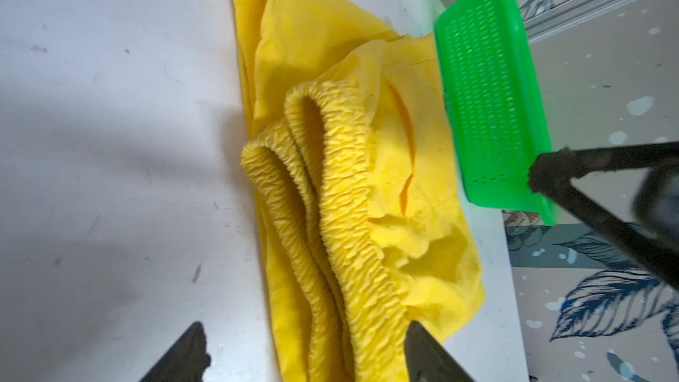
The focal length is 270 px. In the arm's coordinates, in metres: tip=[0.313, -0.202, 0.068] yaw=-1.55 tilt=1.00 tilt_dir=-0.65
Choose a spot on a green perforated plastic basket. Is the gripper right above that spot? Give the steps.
Green perforated plastic basket: pixel (493, 97)
Where the gripper would land: (220, 312)
Error right in the image: about 0.358 m
Error up in the image: about 0.224 m
Image right, in the arm's axes = (cos(yaw), sin(yaw)) = (cos(-1.55), sin(-1.55)) = (0.021, -1.000)
Image up, in the arm's axes = (-sin(yaw), cos(yaw)) = (1.000, 0.021)
Move = error right * image right + error up * image up = 0.358 * (0.021, -1.000) + 0.224 * (1.000, 0.021) = (0.232, -0.353) m
Target = tip + move = (0.313, -0.202) + (0.232, -0.353) = (0.545, -0.555) m
Length of the move = sqrt(0.232^2 + (-0.353)^2) = 0.422 m
Lined up (within 0.02 m)? 0.422 >= 0.02, so no
